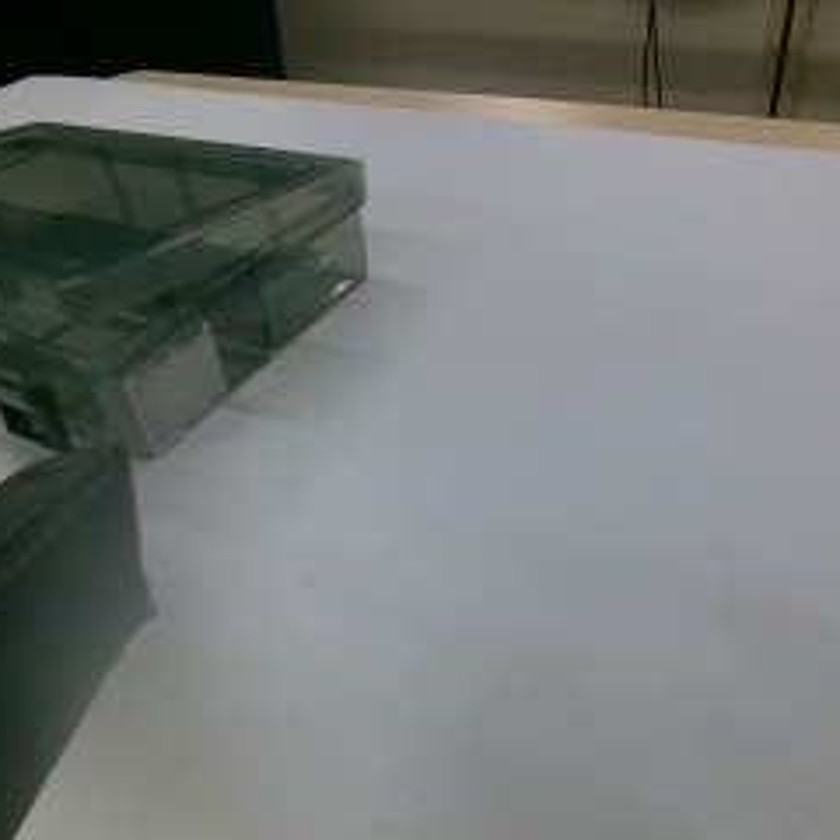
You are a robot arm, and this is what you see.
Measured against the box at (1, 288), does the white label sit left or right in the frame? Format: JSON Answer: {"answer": "right"}
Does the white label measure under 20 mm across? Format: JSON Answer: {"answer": false}
